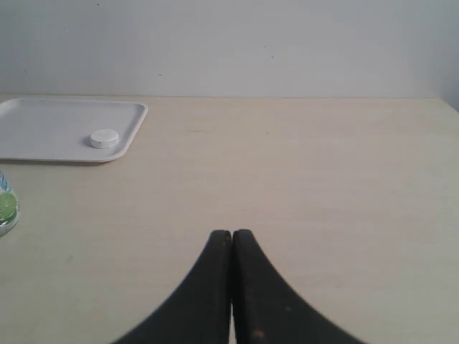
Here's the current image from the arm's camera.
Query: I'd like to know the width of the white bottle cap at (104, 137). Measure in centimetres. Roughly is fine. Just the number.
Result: 4
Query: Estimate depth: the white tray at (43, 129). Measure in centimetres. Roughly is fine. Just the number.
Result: 57
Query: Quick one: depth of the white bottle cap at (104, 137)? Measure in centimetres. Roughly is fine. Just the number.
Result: 52
